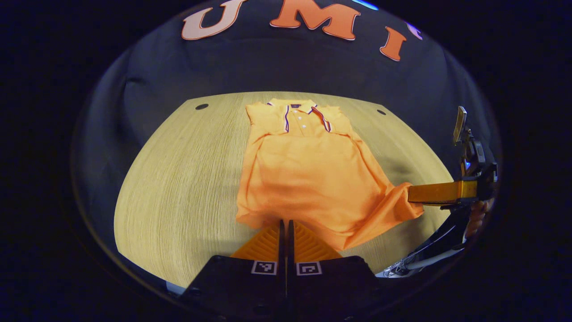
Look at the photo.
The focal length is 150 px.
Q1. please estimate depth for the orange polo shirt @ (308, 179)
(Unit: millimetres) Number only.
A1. 247

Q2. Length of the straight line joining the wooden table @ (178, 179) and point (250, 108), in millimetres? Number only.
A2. 339

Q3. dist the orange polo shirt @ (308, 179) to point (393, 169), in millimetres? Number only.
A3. 240

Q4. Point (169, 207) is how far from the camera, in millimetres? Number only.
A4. 185

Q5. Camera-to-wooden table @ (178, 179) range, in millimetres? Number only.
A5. 232

